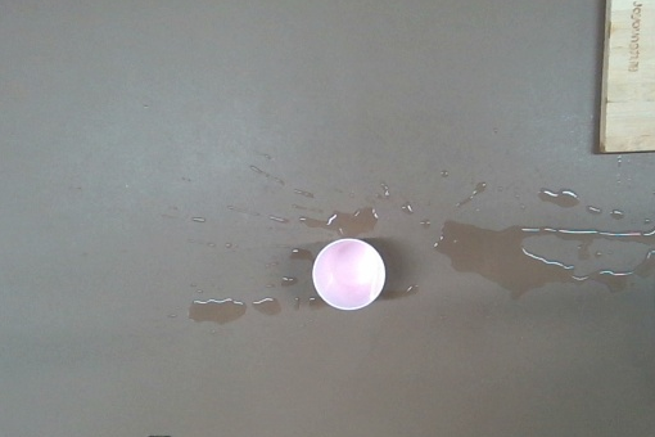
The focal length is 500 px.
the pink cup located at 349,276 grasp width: 79 millimeters
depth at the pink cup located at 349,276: 550 millimeters
